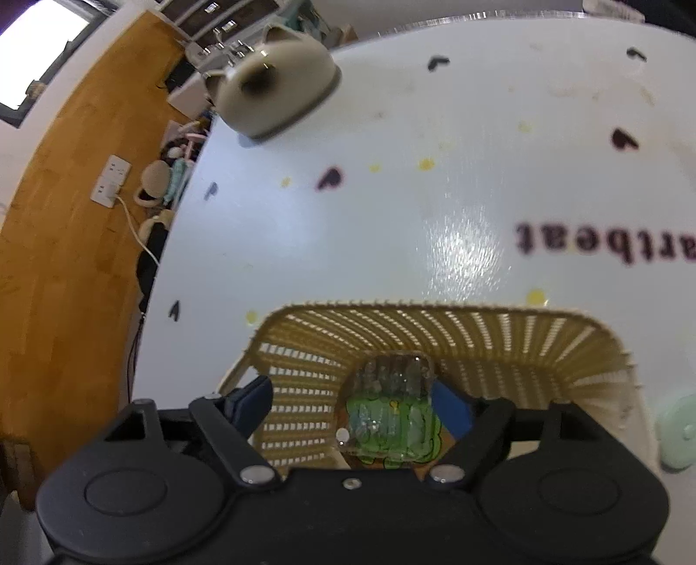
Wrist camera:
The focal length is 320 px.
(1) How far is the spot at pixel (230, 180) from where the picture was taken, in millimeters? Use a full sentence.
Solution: In this image, the depth of the spot at pixel (230, 180) is roughly 418 millimetres.
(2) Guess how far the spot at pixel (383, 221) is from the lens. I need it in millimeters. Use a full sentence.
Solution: From the lens, the spot at pixel (383, 221) is about 278 millimetres away.
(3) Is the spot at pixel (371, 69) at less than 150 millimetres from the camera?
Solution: No
